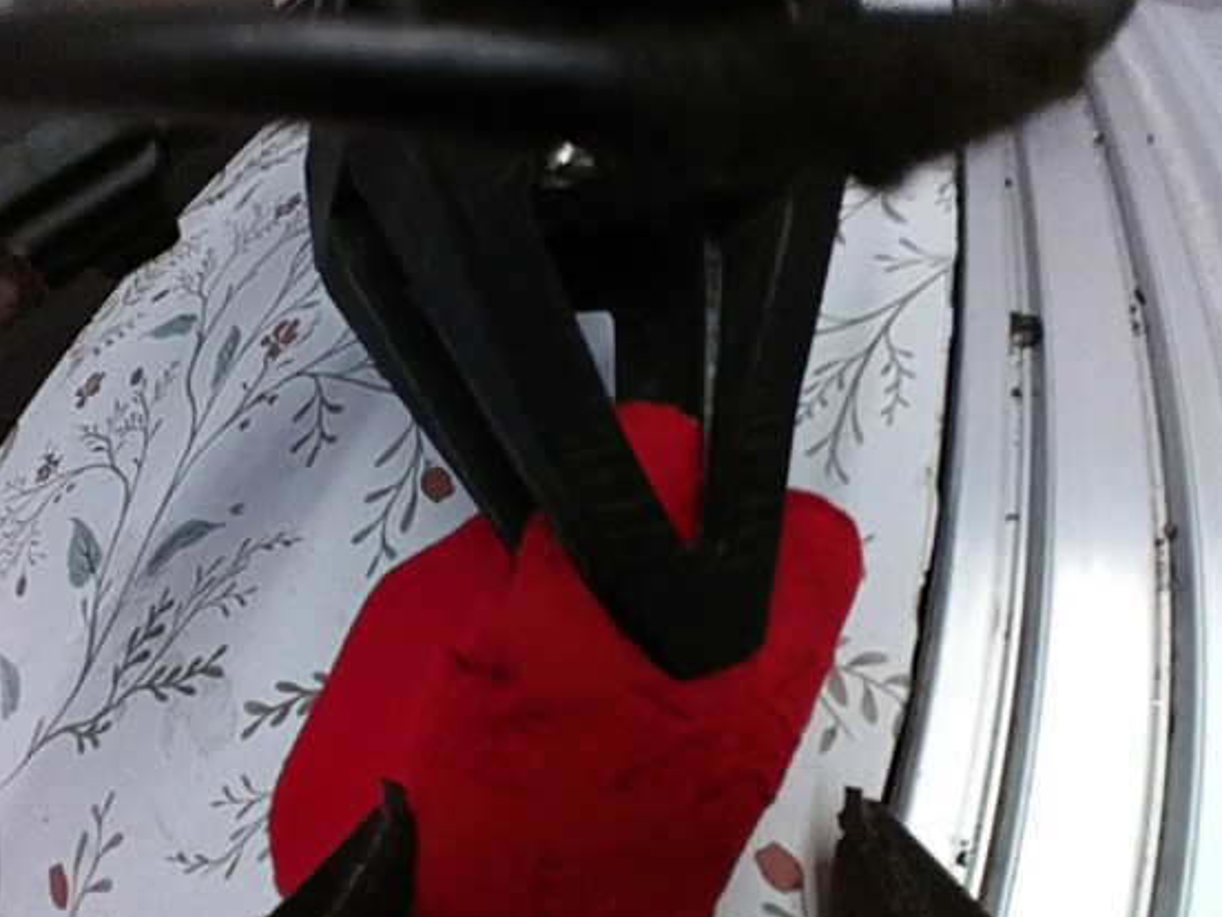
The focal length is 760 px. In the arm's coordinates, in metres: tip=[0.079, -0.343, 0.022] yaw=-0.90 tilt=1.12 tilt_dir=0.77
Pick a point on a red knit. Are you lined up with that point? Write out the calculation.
Red knit: pixel (592, 789)
Spot straight below the gripper: (628, 838)
Offset right in the image ≈ 0.000 m
Offset up in the image ≈ 0.004 m
Image right, in the arm's axes = (cos(yaw), sin(yaw)) = (cos(-0.90), sin(-0.90)) = (0.622, -0.783)
Image up, in the arm's axes = (-sin(yaw), cos(yaw)) = (0.783, 0.622)
Move = offset right × image right + offset up × image up = 0.000 × (0.622, -0.783) + 0.004 × (0.783, 0.622) = (0.003, 0.002) m
New position = tip + move = (0.079, -0.343) + (0.003, 0.002) = (0.082, -0.341) m
Length of the move = √(0.003² + 0.002²) = 0.004 m
Lined up (within 0.02 m)? 0.004 < 0.02, so yes
